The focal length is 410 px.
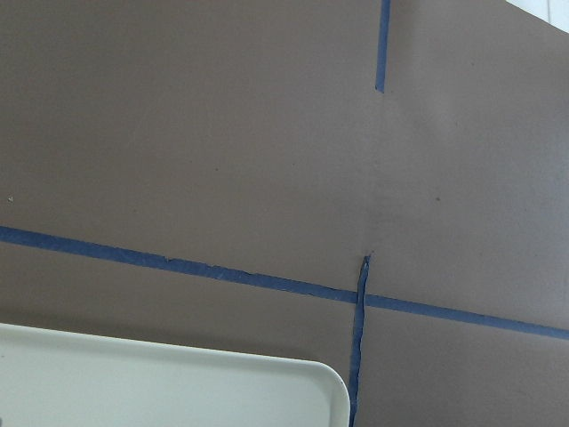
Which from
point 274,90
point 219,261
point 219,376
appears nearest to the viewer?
point 219,376

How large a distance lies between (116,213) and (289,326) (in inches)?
6.21

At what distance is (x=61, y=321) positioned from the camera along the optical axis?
27.4cm

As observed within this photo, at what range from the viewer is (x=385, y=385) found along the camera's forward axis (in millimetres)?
350

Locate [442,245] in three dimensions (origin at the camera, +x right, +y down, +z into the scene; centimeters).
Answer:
(15.4, 2.9, 40.2)

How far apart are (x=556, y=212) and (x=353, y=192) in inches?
10.47

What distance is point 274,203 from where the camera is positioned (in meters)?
0.347

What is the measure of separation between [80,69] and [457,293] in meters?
0.380

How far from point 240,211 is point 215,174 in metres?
0.036

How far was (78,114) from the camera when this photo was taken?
1.001 feet

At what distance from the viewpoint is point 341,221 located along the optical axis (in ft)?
1.205

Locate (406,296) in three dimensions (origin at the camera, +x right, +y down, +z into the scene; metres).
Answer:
(0.111, 0.074, 0.376)

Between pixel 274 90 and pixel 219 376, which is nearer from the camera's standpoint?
pixel 219 376

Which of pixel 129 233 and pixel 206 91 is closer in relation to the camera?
pixel 129 233

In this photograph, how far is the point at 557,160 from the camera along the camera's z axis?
1.610ft

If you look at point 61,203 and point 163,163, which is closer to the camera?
point 61,203

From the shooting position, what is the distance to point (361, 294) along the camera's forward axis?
36.0cm

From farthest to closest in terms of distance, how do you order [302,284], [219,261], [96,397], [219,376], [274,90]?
1. [274,90]
2. [302,284]
3. [219,261]
4. [219,376]
5. [96,397]

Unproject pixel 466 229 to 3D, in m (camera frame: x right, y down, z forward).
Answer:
(0.184, 0.014, 0.417)

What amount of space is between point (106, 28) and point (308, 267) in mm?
251

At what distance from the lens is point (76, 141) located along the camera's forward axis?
0.986 ft

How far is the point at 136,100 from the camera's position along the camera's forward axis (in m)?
0.323

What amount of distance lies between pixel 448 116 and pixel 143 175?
0.318 meters
